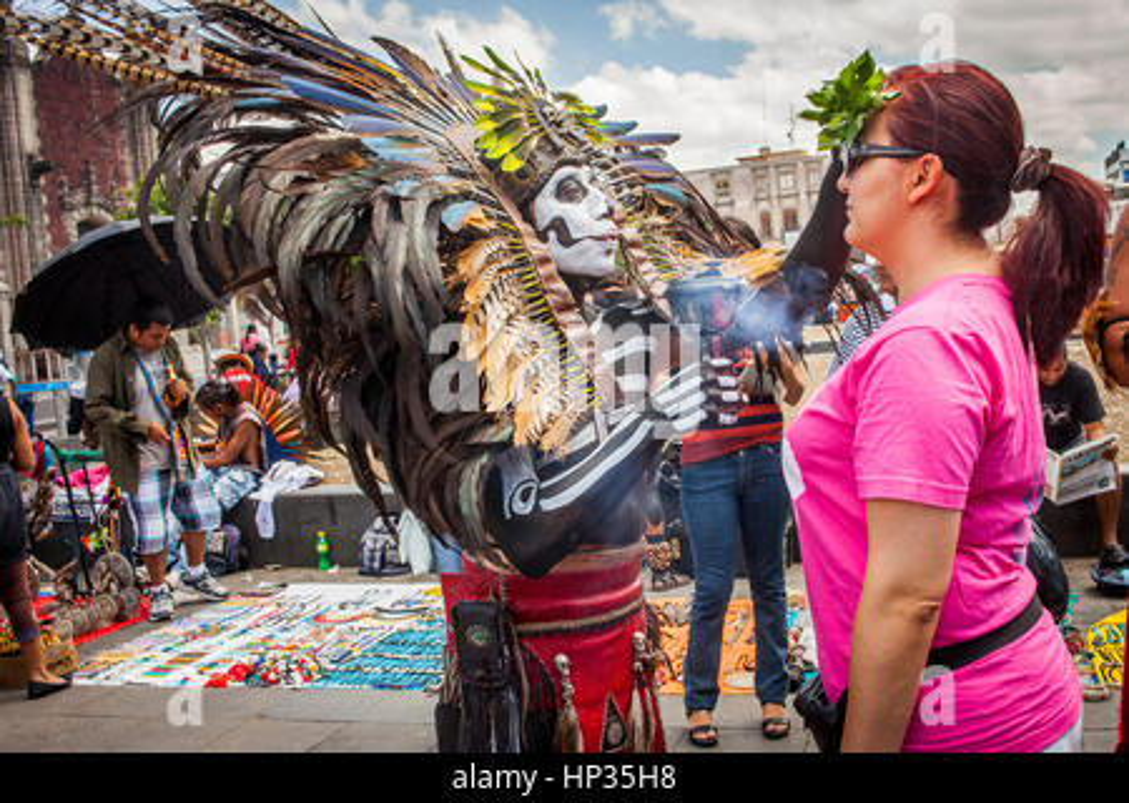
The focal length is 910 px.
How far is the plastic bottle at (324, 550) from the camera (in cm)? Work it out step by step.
Endpoints: (321, 530), (325, 571)
Actual span ≈ 29.2 cm
Apparent span = √((325 - 321)² + (571 - 530)²) = 41 px
Depth = focal length × actual span / apparent span = 910 × 29.2 / 41 = 648.1 cm
